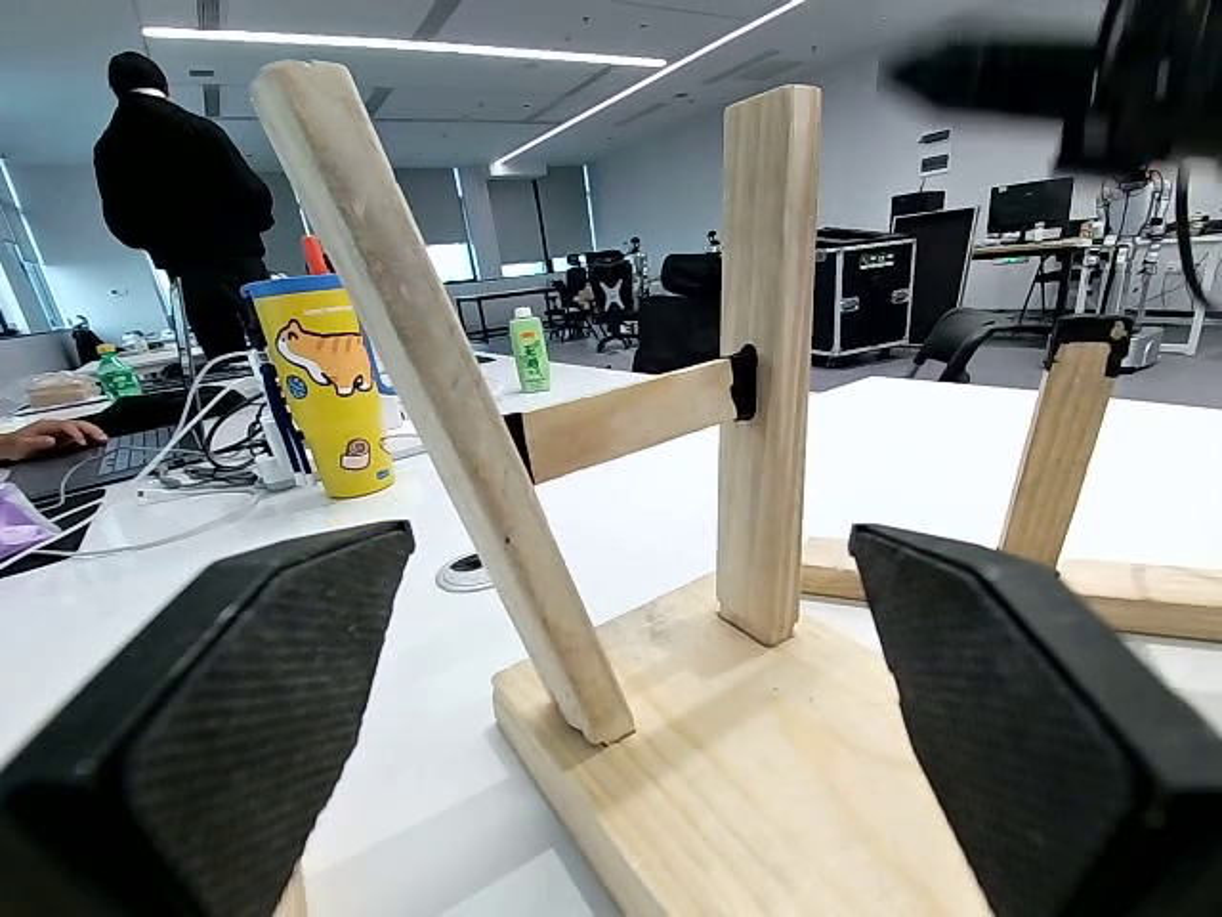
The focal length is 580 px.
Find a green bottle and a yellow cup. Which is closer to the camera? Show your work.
Green bottle: at (527, 339), depth ≈ 98.9 cm
Yellow cup: at (308, 316), depth ≈ 52.5 cm
Comparison: 52.5 < 98.9
Closer to the camera: yellow cup
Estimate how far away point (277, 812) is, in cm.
6.4
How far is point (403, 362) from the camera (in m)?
0.157
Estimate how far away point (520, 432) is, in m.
0.186
